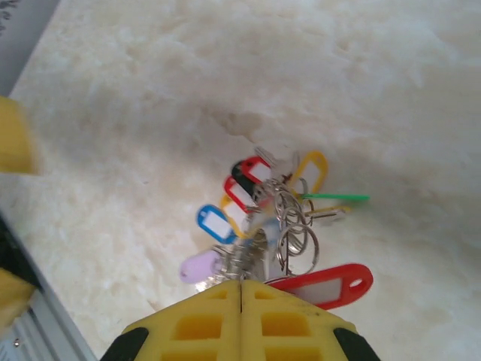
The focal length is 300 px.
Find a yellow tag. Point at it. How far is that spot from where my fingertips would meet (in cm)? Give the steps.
Where the fingertips would meet: at (242, 295), depth ≈ 9.3 cm
Yellow tag: at (313, 168), depth ≈ 23.7 cm
Ahead = object depth − fingertip depth = 23.7 − 9.3 = 14.4 cm
Right of the fingertips ≈ 5.7 cm
Down from the fingertips ≈ -4.7 cm
Total distance = √(ahead² + right² + down²) = √(14.4² + 5.7² + (-4.7)²) = 16.2 cm
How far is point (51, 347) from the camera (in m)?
0.334
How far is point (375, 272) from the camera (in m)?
0.199
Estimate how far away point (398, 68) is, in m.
0.225
